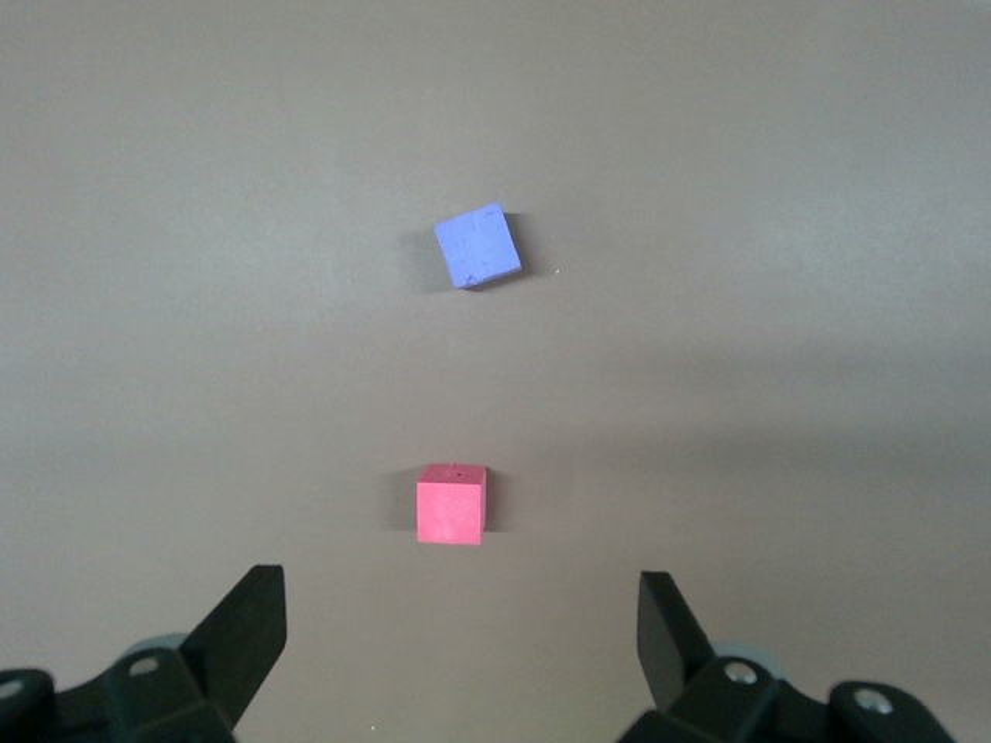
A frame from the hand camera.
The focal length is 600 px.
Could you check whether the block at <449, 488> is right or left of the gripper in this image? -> Left.
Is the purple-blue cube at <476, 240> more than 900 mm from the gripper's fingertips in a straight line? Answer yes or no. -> No.
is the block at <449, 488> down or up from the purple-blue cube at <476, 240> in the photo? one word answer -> Down.
